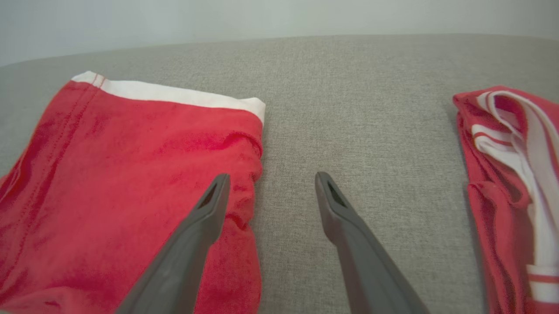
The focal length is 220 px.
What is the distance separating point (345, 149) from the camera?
6.59 inches

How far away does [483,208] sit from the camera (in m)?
0.128

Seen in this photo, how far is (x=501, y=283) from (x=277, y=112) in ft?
0.617

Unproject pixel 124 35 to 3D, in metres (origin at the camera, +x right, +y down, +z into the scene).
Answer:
(-0.352, -0.313, 0.468)

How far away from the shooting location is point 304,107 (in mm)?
194

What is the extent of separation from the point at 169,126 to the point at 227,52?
0.549 ft

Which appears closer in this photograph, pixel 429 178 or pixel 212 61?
pixel 429 178

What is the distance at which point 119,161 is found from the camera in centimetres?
14.0

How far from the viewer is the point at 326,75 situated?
0.216 m

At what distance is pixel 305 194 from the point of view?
15.3 centimetres

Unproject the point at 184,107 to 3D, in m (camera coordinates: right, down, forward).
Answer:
(-0.070, -0.048, 0.156)

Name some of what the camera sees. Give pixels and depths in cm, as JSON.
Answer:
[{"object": "striped garment", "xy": [511, 182], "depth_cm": 12.5}]

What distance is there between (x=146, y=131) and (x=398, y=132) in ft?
0.627

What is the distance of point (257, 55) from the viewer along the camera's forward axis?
25.3 cm

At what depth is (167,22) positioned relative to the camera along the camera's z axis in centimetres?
43.8

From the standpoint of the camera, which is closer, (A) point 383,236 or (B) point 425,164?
(A) point 383,236

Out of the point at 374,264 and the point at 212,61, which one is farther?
the point at 212,61

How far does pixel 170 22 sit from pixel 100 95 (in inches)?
15.91
